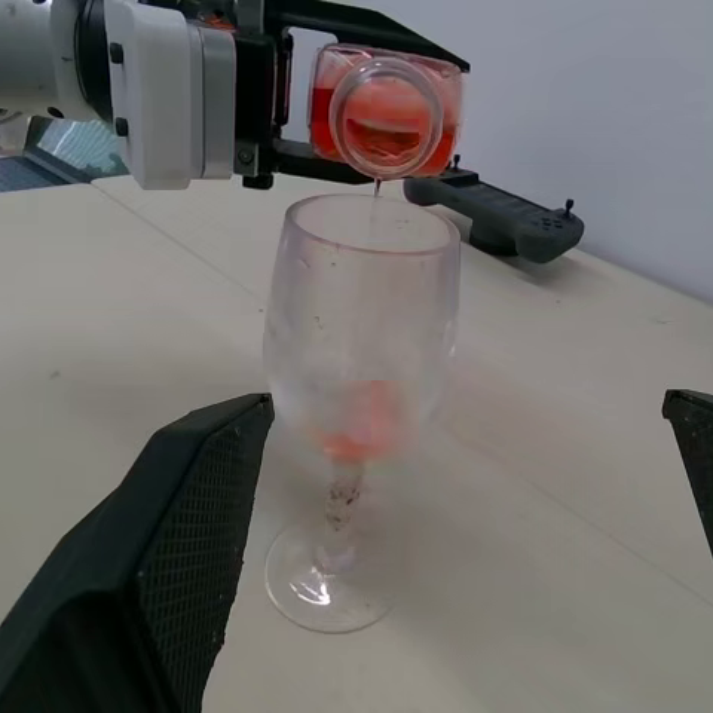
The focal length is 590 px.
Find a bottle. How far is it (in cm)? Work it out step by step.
Position in the image: (383, 107)
Edges: (310, 103), (458, 126)
Size in pixels = √((458 − 310)² + (126 − 103)²) = 150 px
Actual size ≈ 5.2 cm
Distance from the camera = focal length × actual size / size in pixels = 590 × 5.2 / 150 = 20.5 cm
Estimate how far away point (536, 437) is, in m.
0.38
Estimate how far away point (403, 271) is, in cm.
17.3
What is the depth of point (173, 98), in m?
0.17
